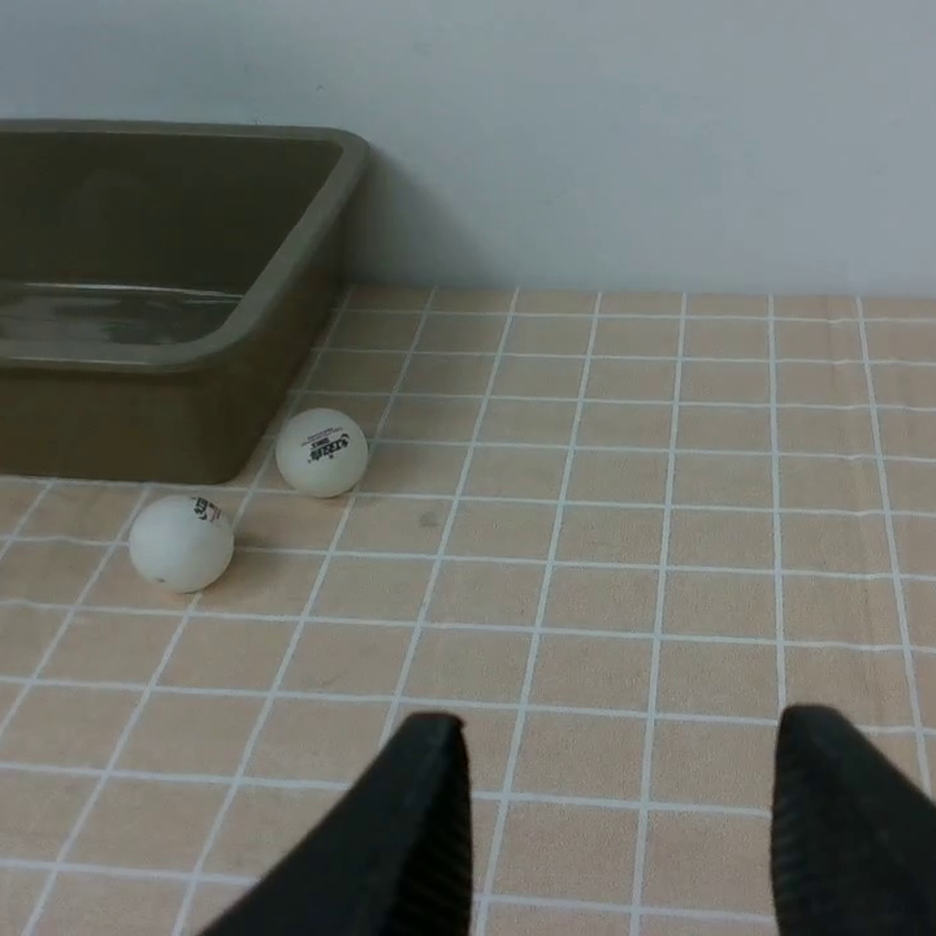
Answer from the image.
Ignore everything else; how wide is the matte white table tennis ball at (323,453)?
A. 68 mm
B. 118 mm
C. 39 mm
D. 23 mm
C. 39 mm
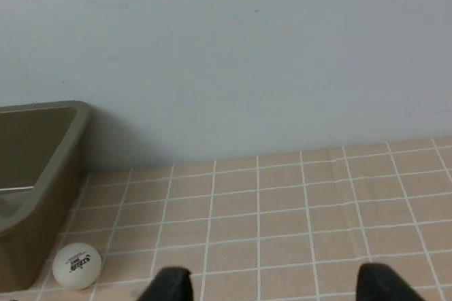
Ignore everything else; how wide is the white ball at (76,267)?
A. 62 mm
B. 98 mm
C. 40 mm
C. 40 mm
